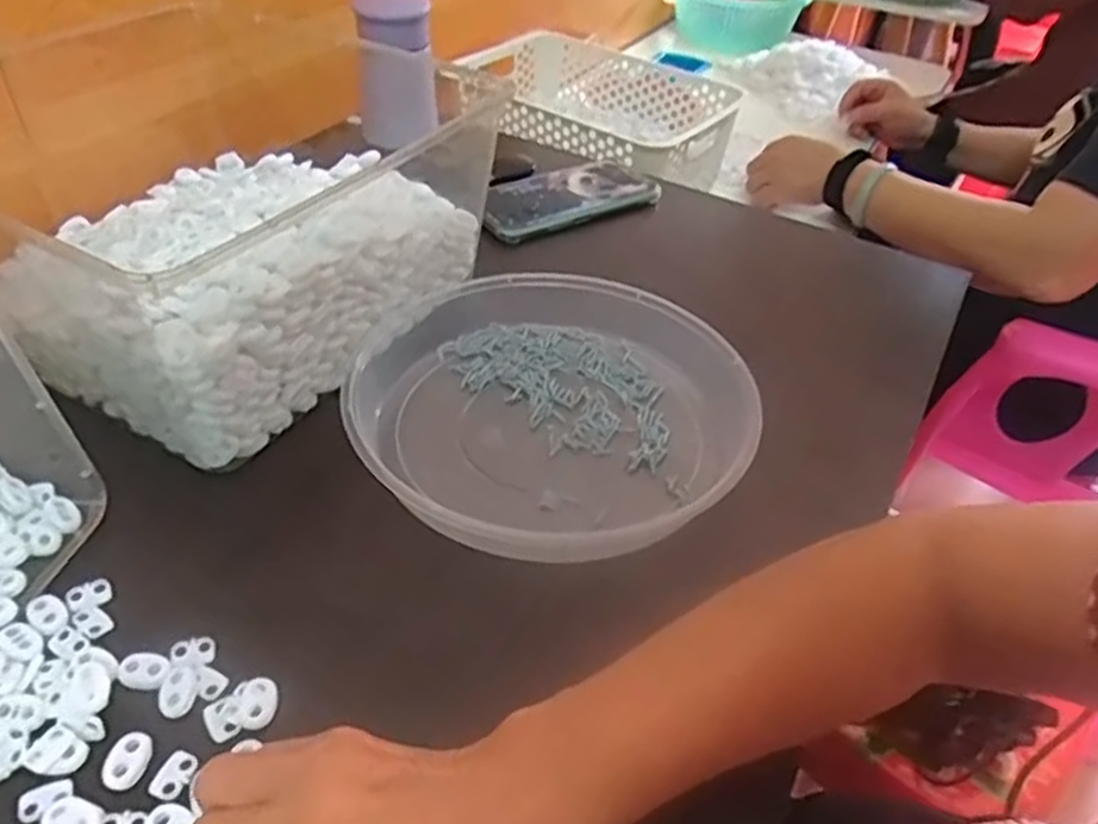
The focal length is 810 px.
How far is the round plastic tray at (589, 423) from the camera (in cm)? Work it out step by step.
Opposite edges: (339, 412), (763, 412)
Physical size ≈ 25.8 cm
Size in the image = 763 − 339 = 424 px
Distance from the camera = focal length × physical size / size in the image = 810 × 25.8 / 424 = 49.3 cm
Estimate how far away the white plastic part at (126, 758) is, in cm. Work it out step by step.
Opposite edges: (141, 732), (112, 791)
Physical size ≈ 2.7 cm
Size in the image = √((141 − 112)² + (791 − 732)²) = 66 px
Distance from the camera = focal length × physical size / size in the image = 810 × 2.7 / 66 = 33.1 cm
